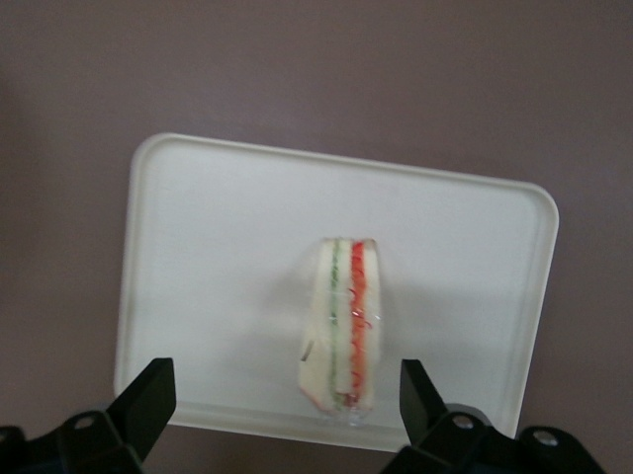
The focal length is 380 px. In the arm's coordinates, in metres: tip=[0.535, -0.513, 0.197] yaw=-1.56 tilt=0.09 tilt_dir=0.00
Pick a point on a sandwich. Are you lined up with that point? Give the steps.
Sandwich: pixel (345, 320)
Spot straight below the gripper: (304, 282)
Offset right in the picture ~ 0.034 m
Offset up in the picture ~ -0.023 m
Picture right, in the arm's axes = (cos(yaw), sin(yaw)) = (cos(-1.56), sin(-1.56)) = (0.011, -1.000)
Picture up, in the arm's axes = (-sin(yaw), cos(yaw)) = (1.000, 0.011)
Move = offset right * picture right + offset up * picture up = 0.034 * (0.011, -1.000) + (-0.023) * (1.000, 0.011) = (-0.023, -0.034) m
New position = tip + move = (0.535, -0.513) + (-0.023, -0.034) = (0.512, -0.547) m
Distance to move = sqrt((-0.023)**2 + (-0.034)**2) = 0.041 m
Lined up (within 0.02 m)? 0.041 >= 0.02, so no
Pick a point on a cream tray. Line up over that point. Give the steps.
Cream tray: pixel (219, 277)
Spot straight below the gripper: (304, 282)
Offset right in the picture ~ -0.079 m
Offset up in the picture ~ 0.006 m
Picture right, in the arm's axes = (cos(yaw), sin(yaw)) = (cos(-1.56), sin(-1.56)) = (0.011, -1.000)
Picture up, in the arm's axes = (-sin(yaw), cos(yaw)) = (1.000, 0.011)
Move = offset right * picture right + offset up * picture up = -0.079 * (0.011, -1.000) + 0.006 * (1.000, 0.011) = (0.005, 0.079) m
New position = tip + move = (0.535, -0.513) + (0.005, 0.079) = (0.540, -0.434) m
Distance to move = sqrt(0.005**2 + 0.079**2) = 0.079 m
Lined up already (within 0.02 m)? 0.079 >= 0.02, so no
